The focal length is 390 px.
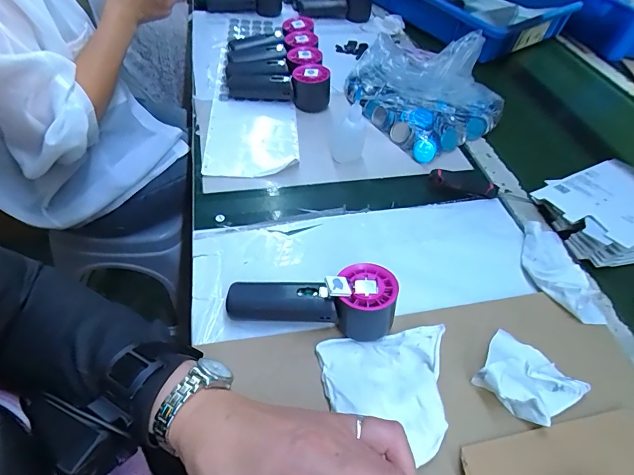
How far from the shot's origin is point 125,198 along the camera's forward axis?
0.667 m

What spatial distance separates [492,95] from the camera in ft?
2.066

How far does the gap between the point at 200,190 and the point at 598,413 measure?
0.470 meters

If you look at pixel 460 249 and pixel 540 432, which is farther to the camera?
pixel 460 249

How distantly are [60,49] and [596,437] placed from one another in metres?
0.733

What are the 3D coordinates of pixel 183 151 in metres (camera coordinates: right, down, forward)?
(-0.240, -0.154, 0.706)

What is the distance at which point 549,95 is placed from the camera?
0.873 m

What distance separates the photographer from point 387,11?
3.010 ft

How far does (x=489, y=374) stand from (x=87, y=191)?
62.5 cm

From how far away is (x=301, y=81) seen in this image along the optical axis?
1.941ft

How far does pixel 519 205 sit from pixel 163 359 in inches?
18.78

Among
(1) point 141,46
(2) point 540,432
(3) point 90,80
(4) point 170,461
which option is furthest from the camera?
(1) point 141,46

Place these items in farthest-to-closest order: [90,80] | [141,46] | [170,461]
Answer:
[141,46] > [90,80] > [170,461]

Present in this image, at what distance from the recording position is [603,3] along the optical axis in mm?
893

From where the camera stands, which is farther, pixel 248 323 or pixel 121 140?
pixel 121 140

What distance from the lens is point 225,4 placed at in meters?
0.872

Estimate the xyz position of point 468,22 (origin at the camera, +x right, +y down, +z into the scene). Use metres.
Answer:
(0.301, -0.429, 0.780)

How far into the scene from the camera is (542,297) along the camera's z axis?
0.420 meters

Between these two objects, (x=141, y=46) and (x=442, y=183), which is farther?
(x=141, y=46)

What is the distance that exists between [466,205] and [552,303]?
159 millimetres

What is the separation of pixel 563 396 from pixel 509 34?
0.701 m

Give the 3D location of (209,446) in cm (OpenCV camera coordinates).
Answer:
(-6.3, 12.2, 23.0)

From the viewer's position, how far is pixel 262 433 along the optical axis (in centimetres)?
22.7
